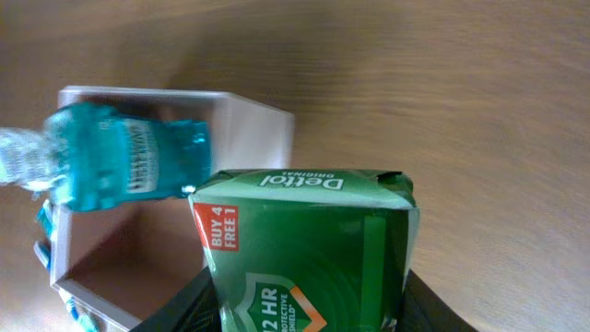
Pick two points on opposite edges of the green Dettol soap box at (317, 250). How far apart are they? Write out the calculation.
Physical size ≈ 5.0 cm
Edge pixels: (205, 250), (411, 250)
Apparent size = 411 - 205 = 206 px
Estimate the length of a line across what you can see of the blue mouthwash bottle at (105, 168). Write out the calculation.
Physical size ≈ 7.8 cm
Edge pixels: (105, 105), (105, 207)
Apparent size = 207 - 105 = 102 px
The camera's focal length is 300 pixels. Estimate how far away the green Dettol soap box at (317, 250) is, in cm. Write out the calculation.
Depth = focal length * physical size / apparent size = 300 * 5.0 / 206 = 7.3 cm
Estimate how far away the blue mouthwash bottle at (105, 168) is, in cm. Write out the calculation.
Depth = focal length * physical size / apparent size = 300 * 7.8 / 102 = 22.9 cm
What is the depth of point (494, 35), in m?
0.20
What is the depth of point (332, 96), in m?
0.26
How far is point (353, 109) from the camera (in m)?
0.25
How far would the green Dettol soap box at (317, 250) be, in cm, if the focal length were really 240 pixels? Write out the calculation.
Depth = focal length * physical size / apparent size = 240 * 5.0 / 206 = 5.8 cm
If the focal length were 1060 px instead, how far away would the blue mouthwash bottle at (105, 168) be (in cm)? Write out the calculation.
Depth = focal length * physical size / apparent size = 1060 * 7.8 / 102 = 81.1 cm
